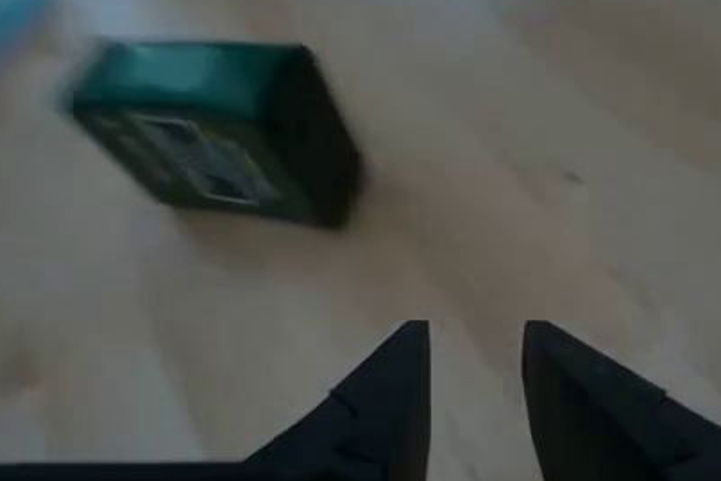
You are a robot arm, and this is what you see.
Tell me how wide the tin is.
That'd be about 3.5 in.
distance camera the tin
Maybe 6.7 in.
